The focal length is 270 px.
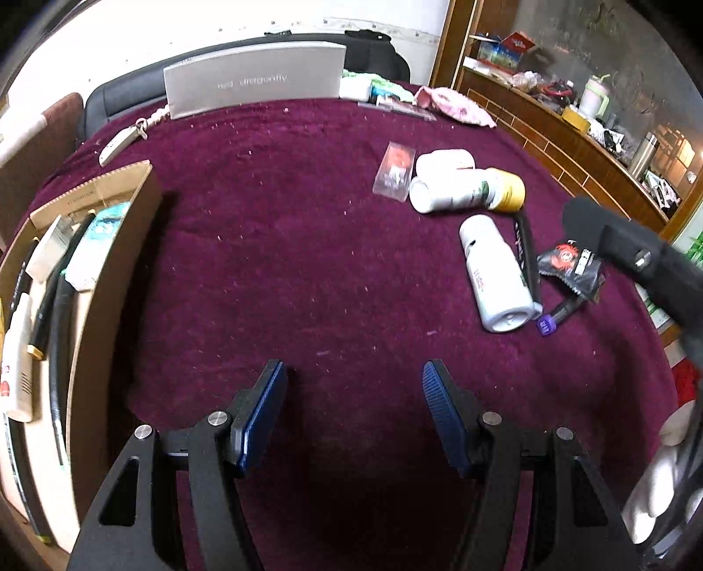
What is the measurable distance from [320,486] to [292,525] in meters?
0.02

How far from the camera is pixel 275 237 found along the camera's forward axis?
17.1 cm

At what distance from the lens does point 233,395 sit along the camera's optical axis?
113 millimetres

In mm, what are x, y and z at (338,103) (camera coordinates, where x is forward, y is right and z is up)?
(340, -21, 302)

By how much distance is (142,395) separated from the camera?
102 mm

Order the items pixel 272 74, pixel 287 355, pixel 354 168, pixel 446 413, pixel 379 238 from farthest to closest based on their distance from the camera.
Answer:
pixel 272 74, pixel 354 168, pixel 379 238, pixel 287 355, pixel 446 413

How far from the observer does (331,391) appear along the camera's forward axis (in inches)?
4.79

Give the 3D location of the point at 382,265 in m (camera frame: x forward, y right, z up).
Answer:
(0.168, 0.019, 0.020)

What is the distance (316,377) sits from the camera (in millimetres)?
124

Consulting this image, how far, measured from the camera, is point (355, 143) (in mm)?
262

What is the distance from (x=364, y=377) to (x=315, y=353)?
0.088ft

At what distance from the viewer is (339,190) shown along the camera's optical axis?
0.682ft

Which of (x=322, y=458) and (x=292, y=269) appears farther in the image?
(x=292, y=269)

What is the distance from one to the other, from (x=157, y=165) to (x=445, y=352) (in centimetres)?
33.0

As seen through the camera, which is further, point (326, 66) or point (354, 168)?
point (326, 66)

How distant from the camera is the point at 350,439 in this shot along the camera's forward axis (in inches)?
4.33

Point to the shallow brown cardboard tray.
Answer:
(116, 246)

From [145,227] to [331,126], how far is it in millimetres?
242
